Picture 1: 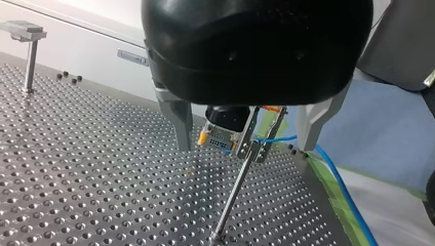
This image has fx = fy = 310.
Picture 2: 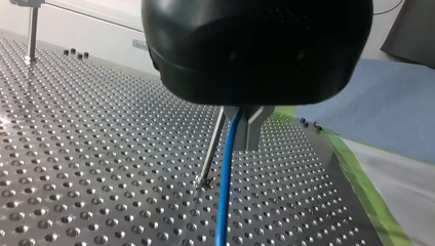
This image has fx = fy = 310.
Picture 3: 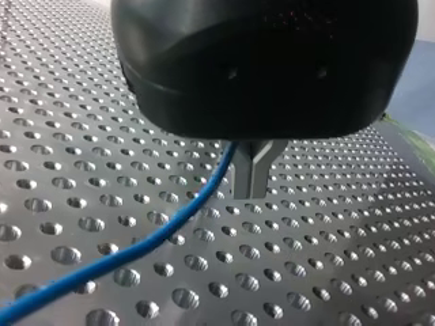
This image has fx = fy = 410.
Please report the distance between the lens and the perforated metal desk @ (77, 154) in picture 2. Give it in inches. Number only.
12.3
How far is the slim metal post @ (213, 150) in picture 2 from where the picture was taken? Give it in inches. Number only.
12.6
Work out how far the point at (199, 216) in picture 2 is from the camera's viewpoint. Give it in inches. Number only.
10.9
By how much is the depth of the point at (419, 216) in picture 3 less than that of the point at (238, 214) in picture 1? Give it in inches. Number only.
5.1
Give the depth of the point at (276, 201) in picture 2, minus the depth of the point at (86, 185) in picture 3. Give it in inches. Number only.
6.7
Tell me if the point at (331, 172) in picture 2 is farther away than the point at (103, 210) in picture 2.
yep
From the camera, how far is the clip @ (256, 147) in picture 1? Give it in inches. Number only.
12.4
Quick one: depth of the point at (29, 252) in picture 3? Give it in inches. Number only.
4.9
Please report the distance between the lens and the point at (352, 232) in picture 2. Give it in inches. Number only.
12.9
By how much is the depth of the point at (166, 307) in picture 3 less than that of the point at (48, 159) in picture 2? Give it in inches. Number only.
6.6
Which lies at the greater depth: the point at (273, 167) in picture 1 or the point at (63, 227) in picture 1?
point at (273, 167) in picture 1
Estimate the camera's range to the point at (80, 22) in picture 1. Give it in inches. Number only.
42.1
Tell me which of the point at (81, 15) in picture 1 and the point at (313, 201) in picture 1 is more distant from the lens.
point at (81, 15) in picture 1
